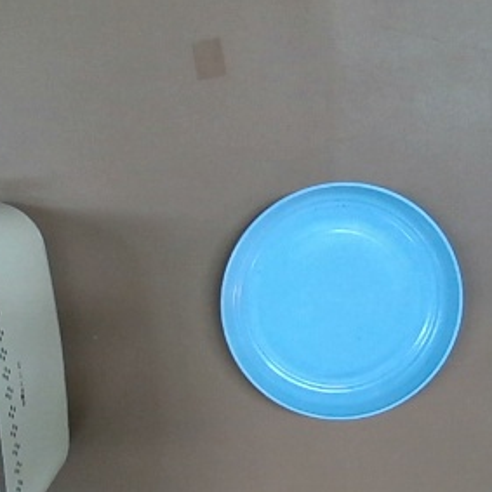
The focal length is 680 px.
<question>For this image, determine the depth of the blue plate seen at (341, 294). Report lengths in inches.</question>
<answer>The blue plate seen at (341, 294) sits about 22.4 in away.</answer>
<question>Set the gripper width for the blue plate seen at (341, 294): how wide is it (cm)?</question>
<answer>It measures about 19.9 cm.</answer>
